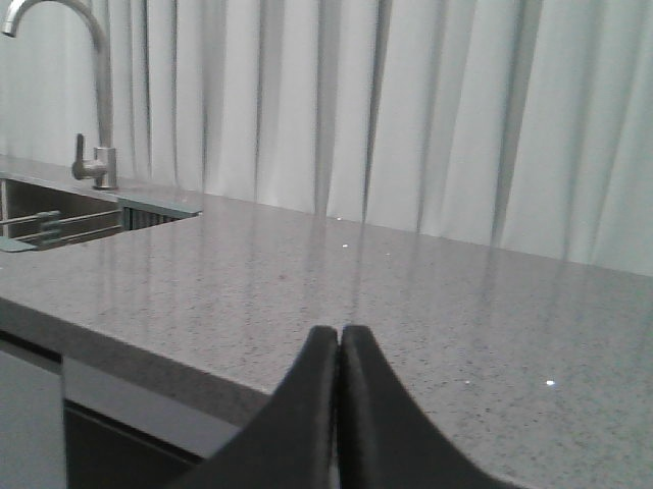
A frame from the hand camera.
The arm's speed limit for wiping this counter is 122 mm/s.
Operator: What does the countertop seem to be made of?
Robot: It seems to be made of speckled stone, such as granite.
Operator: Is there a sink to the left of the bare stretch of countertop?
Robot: Yes, there is a sink at the left side of the counter.
Operator: Say whether the curved metal faucet at x=104, y=92 sits closer to the lens than the spot at x=36, y=226 does.
Robot: Nope.
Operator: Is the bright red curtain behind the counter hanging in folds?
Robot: The curtain is whitish grey, not red.
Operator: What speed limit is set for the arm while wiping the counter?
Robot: 122 mm/s
Operator: the depth at the pale pleated curtain at x=408, y=111, in centimeters? Use a full sentence.
Robot: From the lens, the pale pleated curtain at x=408, y=111 is about 94.1 cm away.
